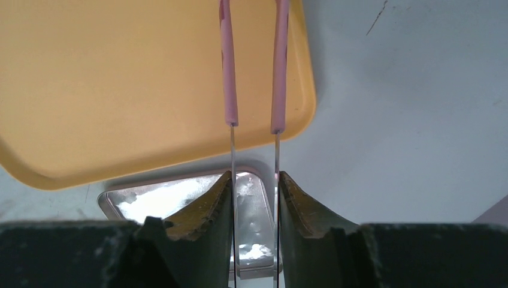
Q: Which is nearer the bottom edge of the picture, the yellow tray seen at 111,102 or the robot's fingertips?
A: the robot's fingertips
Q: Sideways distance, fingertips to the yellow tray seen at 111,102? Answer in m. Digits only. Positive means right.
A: -0.127
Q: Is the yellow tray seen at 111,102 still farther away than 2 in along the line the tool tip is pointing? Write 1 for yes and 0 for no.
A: 1
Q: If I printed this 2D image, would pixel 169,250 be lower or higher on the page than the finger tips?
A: lower
